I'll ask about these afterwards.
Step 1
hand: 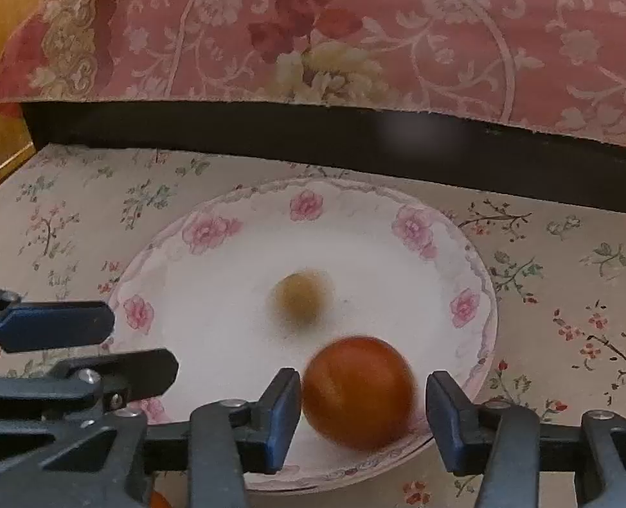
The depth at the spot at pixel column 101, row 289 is 279 millimeters.
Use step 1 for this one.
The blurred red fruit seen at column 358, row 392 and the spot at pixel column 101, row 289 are 208 millimeters apart.
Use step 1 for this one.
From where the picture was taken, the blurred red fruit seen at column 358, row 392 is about 132 millimeters away.
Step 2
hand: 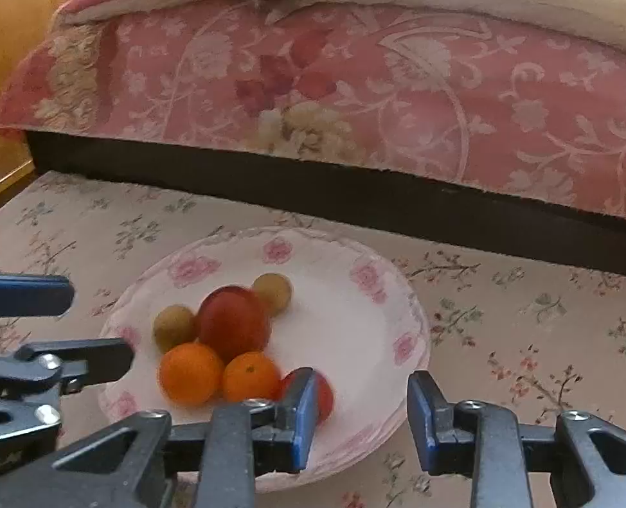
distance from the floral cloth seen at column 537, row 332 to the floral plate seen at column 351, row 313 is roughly 118 millimeters
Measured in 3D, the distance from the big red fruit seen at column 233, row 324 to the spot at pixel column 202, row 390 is 39 millimeters.
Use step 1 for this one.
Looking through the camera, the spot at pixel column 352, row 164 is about 328 millimeters away.
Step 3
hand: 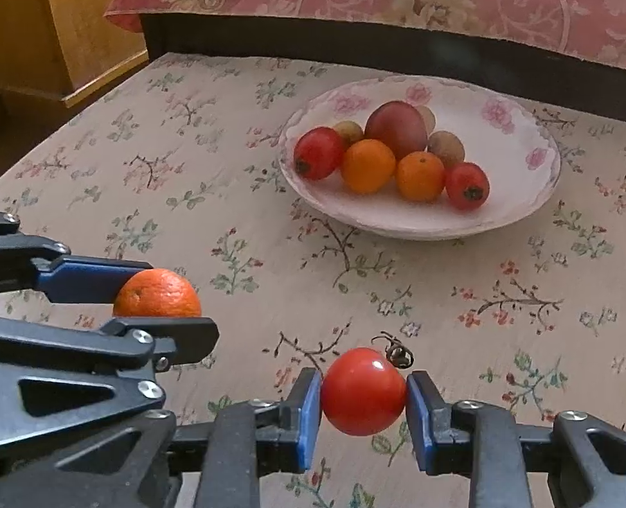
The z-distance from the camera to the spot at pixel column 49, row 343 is 111 millimeters.
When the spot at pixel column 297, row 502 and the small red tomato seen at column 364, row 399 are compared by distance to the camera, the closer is the small red tomato seen at column 364, row 399.
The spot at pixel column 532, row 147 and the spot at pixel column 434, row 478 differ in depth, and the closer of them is the spot at pixel column 434, row 478.
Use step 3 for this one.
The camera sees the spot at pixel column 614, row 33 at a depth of 300 millimeters.
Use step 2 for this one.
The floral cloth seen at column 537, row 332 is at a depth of 272 millimeters.
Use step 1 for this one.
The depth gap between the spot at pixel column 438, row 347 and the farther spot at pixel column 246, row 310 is 39 millimeters.
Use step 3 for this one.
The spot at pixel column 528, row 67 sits 358 millimeters from the camera.
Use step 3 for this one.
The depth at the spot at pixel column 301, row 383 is 126 millimeters.
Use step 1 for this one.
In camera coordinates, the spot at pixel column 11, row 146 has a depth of 737 millimeters.
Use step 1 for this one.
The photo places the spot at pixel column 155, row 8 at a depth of 332 millimeters.
